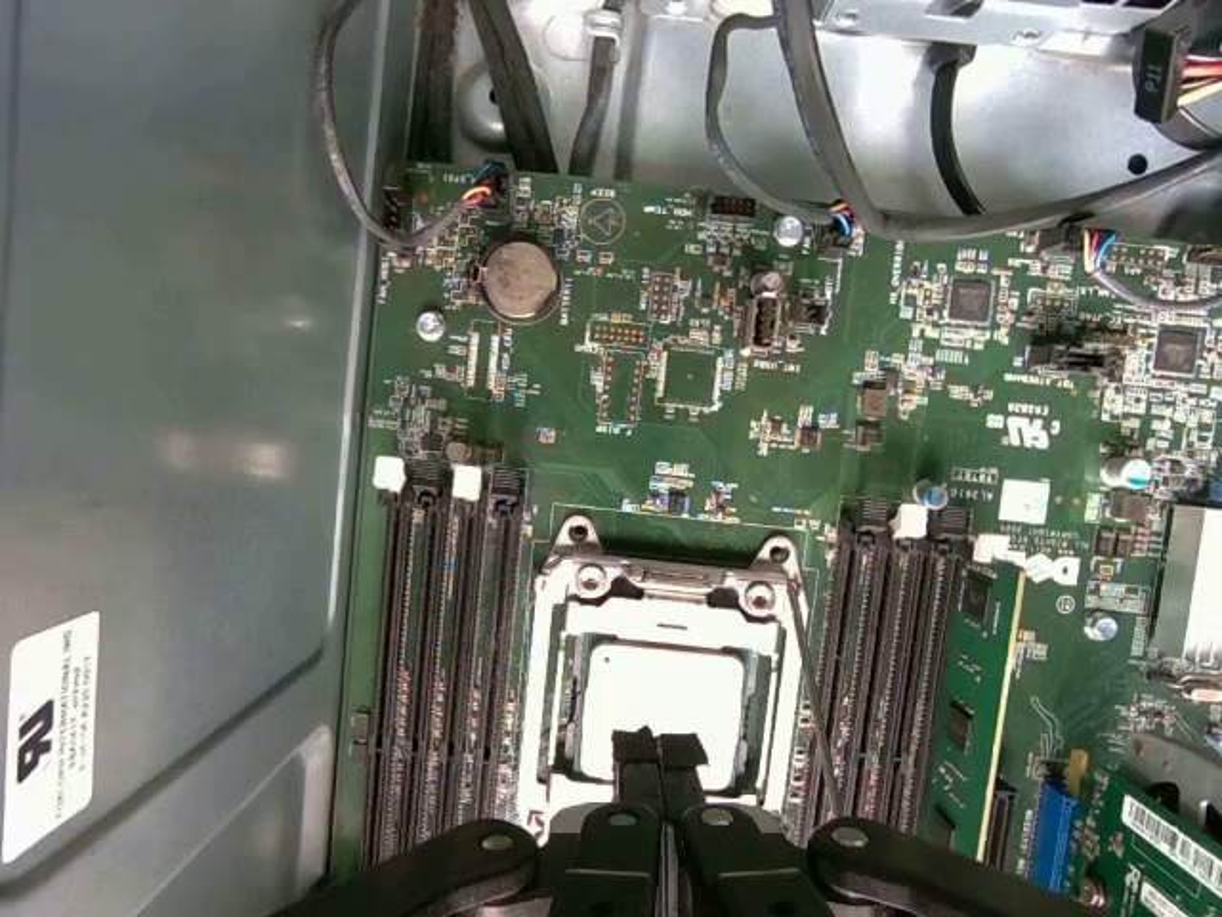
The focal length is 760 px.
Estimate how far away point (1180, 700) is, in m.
0.21
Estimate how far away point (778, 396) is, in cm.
20.8
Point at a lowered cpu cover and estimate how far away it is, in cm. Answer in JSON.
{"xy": [669, 585], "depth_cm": 20.6}
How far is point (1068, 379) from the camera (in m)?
0.21
